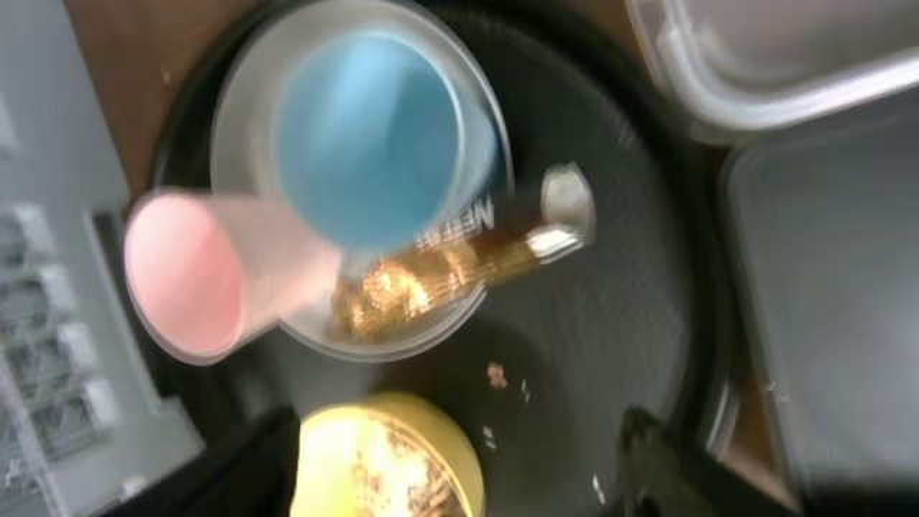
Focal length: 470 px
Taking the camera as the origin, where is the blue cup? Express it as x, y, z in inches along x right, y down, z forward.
(-1.0, -1.6, 6.6)
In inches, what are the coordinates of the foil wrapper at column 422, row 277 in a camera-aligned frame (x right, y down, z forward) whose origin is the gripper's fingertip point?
(-0.6, -1.0, 5.2)
